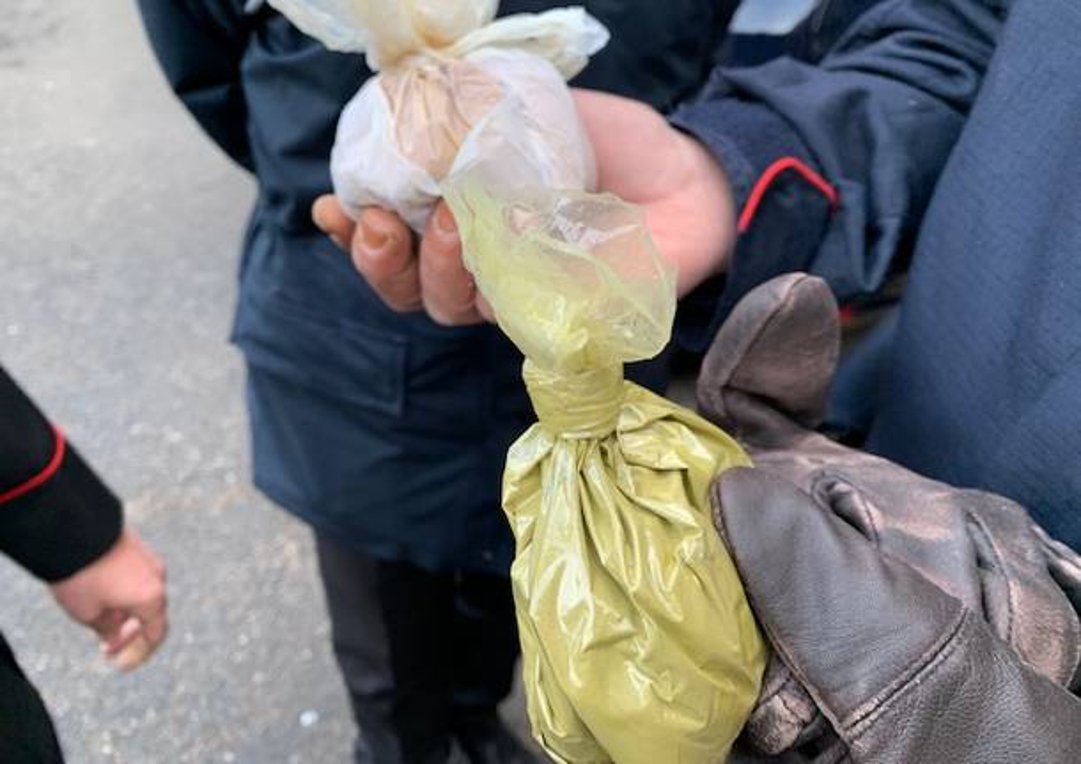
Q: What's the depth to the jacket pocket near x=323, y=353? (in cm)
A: 122.0 centimetres
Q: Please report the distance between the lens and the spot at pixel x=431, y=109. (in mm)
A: 963 millimetres
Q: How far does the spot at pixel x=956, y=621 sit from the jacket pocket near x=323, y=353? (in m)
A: 0.634 metres
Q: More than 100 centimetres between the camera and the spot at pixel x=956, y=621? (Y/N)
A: N
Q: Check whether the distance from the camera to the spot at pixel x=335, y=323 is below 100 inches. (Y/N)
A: Y
